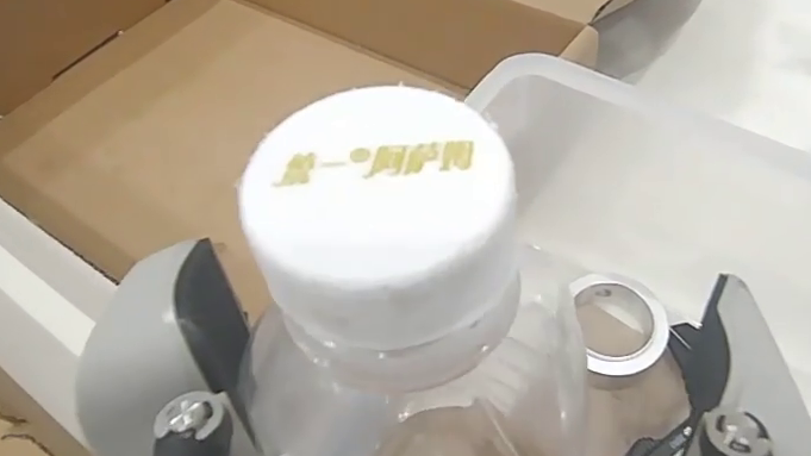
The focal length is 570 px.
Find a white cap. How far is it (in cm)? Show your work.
Pixel: (380, 200)
Opposite edges: (242, 223), (514, 213)
Span in the image = √((514 − 242)² + (223 − 213)²) = 272 px
Actual span ≈ 3.8 cm
Distance = focal length × actual span / span in the image = 570 × 3.8 / 272 = 8.0 cm
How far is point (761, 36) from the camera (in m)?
0.36
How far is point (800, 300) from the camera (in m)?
0.22
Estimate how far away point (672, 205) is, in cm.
21.7
